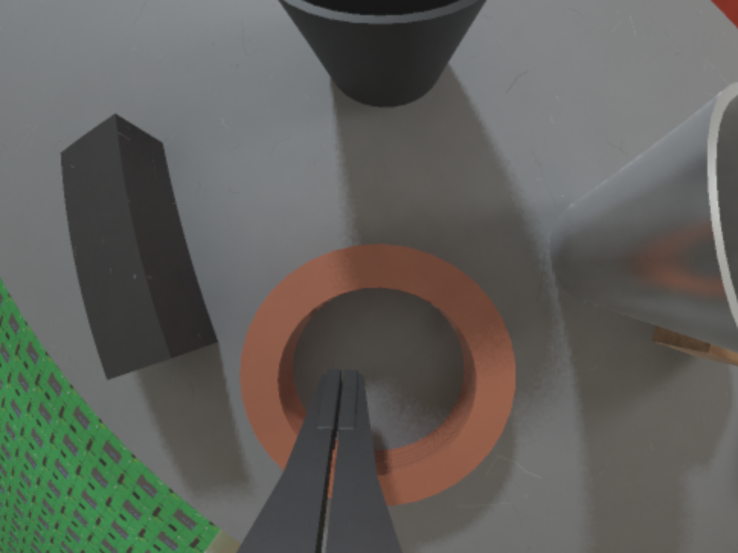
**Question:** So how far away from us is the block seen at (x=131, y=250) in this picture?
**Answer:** 123 mm from the camera.

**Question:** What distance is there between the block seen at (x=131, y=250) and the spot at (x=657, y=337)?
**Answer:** I get 243 mm.

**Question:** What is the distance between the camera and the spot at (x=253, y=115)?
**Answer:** Approximately 164 mm.

